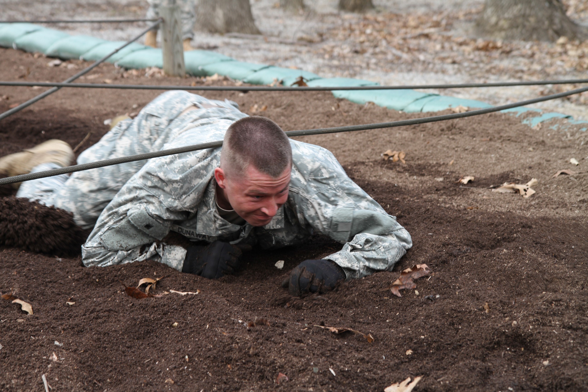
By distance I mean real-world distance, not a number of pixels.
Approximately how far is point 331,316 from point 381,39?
8.16 meters

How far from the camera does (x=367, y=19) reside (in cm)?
1153

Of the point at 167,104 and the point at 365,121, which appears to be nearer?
the point at 167,104

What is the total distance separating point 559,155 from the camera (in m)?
3.76

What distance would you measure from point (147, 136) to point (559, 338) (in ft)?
8.32

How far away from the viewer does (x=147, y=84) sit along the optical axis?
5.97m

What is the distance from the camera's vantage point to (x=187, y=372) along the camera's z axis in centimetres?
171

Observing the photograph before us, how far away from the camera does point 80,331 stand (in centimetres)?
196

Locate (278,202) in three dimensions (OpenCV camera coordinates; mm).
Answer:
(-74, 30, 2240)

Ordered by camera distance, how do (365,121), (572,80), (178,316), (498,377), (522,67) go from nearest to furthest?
(498,377) < (178,316) < (572,80) < (365,121) < (522,67)

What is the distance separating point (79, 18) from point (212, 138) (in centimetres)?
1007

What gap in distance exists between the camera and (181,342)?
73.4 inches

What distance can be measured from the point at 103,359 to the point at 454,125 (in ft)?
12.3

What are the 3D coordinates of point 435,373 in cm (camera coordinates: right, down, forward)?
(50, 62, 168)

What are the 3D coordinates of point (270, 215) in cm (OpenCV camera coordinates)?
(-11, 9, 223)

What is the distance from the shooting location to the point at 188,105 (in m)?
3.14

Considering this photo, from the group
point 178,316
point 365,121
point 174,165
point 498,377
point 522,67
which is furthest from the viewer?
point 522,67

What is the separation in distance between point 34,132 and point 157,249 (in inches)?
107

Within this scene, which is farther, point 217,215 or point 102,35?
point 102,35

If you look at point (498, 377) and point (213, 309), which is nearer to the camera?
point (498, 377)

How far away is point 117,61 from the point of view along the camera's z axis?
6.85 m

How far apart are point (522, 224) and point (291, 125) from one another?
2590mm

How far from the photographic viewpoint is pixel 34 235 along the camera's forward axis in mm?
2727
